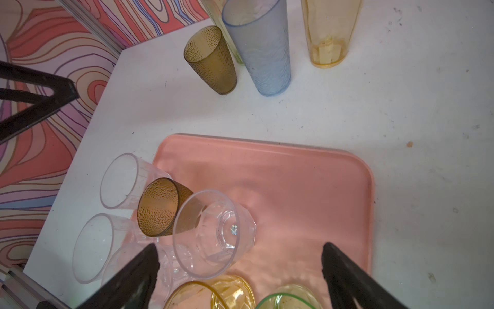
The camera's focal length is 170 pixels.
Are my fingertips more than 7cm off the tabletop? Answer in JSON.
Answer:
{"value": true}
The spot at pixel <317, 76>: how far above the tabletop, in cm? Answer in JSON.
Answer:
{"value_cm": 0.0}
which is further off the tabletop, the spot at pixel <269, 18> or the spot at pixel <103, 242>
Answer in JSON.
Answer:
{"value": "spot at pixel <269, 18>"}
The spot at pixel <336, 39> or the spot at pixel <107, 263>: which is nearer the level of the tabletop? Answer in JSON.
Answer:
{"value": "spot at pixel <336, 39>"}
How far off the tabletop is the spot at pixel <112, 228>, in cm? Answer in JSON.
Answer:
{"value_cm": 9.2}
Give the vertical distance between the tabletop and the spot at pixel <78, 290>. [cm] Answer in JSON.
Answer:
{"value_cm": 0.0}
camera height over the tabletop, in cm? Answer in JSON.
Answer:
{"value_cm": 26.4}
